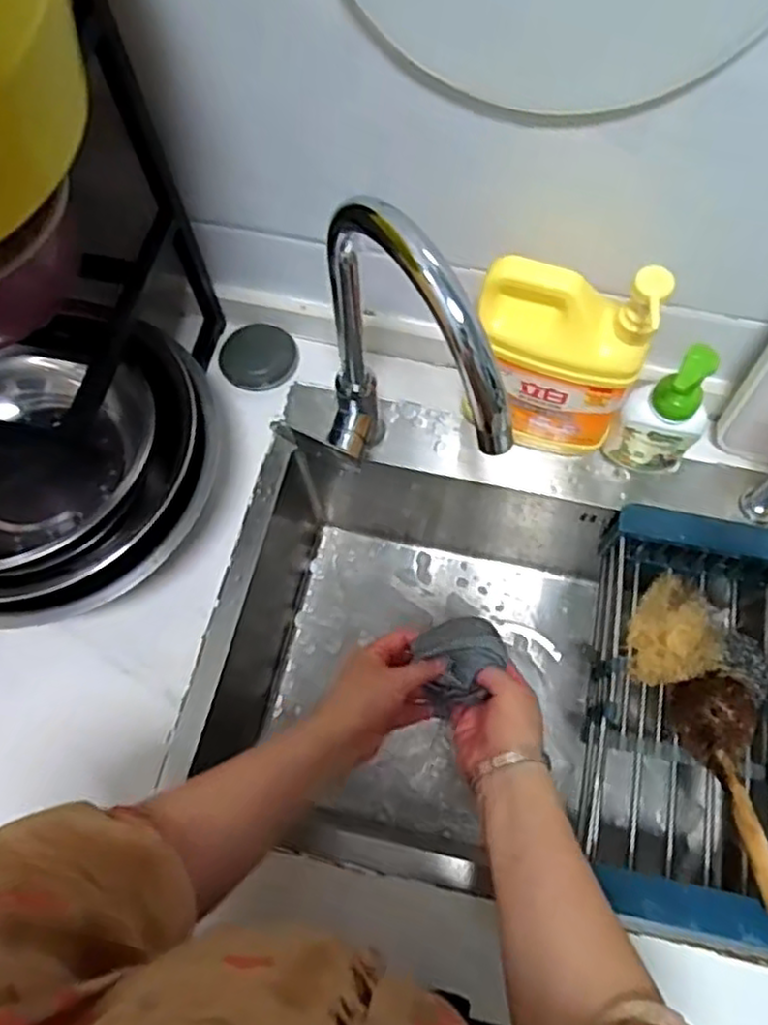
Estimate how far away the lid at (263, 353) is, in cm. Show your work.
Endpoints: (218, 357), (299, 357)
Real span ~ 8.8 cm
Apparent span = 299 - 218 = 81 px
Focal length ~ 700 px
Depth = focal length * real span / apparent span = 700 * 8.8 / 81 = 76.0 cm
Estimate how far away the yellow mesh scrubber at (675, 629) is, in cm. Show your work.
Endpoints: (670, 572), (669, 685)
Real span ~ 11.7 cm
Apparent span = sqrt((670 - 669)**2 + (685 - 572)**2) = 113 px
Depth = focal length * real span / apparent span = 700 * 11.7 / 113 = 72.5 cm
